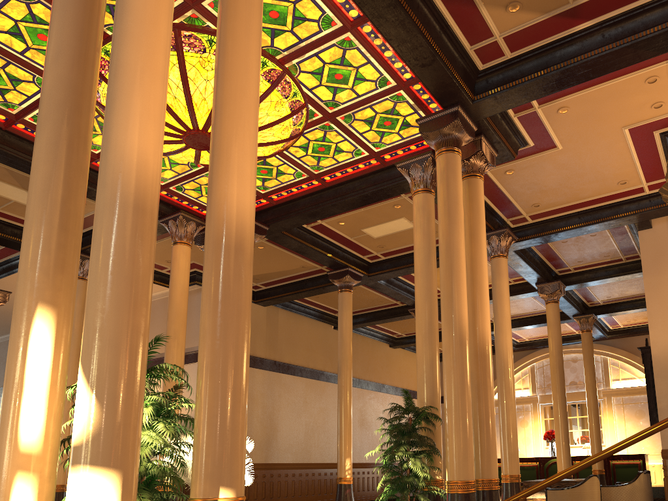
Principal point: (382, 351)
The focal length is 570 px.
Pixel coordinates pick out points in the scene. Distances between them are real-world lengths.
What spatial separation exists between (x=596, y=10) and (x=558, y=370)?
963 cm

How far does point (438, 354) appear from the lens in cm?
849

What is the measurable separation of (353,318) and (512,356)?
8.63m

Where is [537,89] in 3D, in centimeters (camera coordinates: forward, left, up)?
(742, -203, 343)

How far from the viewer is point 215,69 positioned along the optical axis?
434cm

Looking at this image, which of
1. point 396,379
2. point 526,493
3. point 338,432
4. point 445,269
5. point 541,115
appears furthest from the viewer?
point 396,379

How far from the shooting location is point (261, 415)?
638 inches

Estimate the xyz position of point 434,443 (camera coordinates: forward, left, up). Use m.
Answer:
(7.54, -0.75, -1.23)

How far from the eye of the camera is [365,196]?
33.4 ft

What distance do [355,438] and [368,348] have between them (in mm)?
3524

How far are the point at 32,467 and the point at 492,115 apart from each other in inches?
277

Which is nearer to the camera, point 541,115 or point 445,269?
point 445,269

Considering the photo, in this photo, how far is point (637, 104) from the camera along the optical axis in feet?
27.1

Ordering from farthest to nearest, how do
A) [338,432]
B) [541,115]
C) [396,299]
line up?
[396,299] > [338,432] > [541,115]

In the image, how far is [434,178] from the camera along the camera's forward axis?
9.03 meters

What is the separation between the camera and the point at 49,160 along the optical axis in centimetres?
382

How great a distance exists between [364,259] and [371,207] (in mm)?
2878

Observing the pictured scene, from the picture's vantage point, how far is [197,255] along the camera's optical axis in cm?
1359

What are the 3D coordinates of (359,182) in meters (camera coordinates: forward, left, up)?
(10.12, 0.39, 3.02)

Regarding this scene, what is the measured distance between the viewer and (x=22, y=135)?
8.56 meters

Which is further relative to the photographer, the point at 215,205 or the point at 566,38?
the point at 566,38

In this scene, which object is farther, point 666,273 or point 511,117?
point 666,273

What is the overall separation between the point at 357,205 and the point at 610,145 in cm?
443
